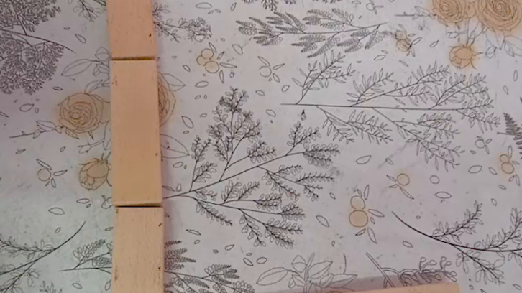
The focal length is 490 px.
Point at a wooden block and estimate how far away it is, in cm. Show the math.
Pixel: (136, 141)
Endpoints: (134, 60), (137, 206)
Apparent size = sqrt((137 - 134)^2 + (206 - 60)^2) = 146 px
Real size: about 8.9 cm
Distance from the camera = focal length * real size / apparent size = 490 * 8.9 / 146 = 29.9 cm
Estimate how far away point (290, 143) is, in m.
0.326
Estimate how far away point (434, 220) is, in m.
0.325
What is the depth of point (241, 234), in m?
0.306
